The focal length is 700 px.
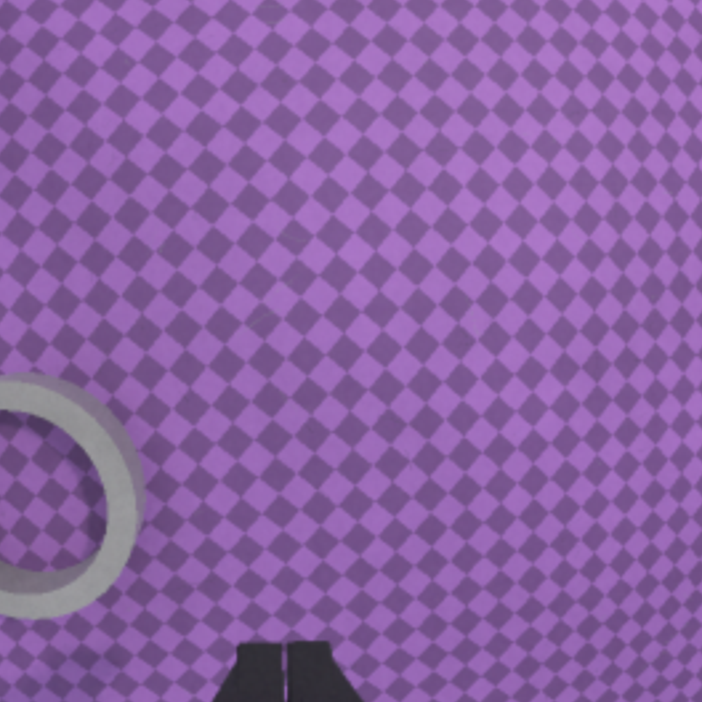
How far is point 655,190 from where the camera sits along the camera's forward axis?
29.1 centimetres

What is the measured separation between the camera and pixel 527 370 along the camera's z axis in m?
0.290

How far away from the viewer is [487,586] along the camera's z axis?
297 millimetres

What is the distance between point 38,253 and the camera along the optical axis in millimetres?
257

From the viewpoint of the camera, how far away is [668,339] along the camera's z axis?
29.8 cm
